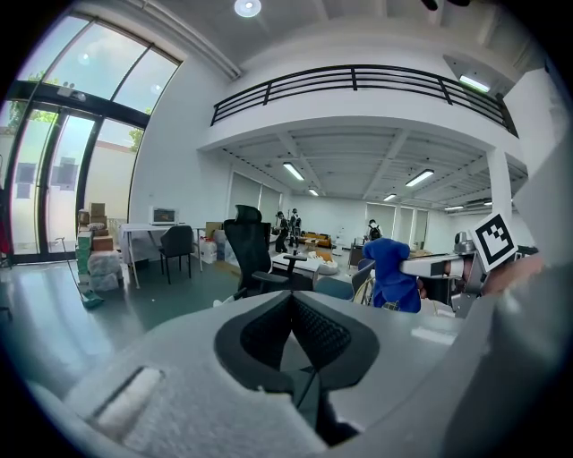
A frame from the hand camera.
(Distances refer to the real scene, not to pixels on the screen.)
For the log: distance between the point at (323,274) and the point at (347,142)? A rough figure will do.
2.9 m.
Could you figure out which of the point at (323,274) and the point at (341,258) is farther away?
The point at (341,258).
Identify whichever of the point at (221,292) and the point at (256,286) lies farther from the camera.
The point at (221,292).
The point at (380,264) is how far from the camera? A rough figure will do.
0.2 m.
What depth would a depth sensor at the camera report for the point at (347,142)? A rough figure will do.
2.2 m.
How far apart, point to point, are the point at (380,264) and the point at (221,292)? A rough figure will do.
1.9 m.
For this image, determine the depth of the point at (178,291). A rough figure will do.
1.3 m.
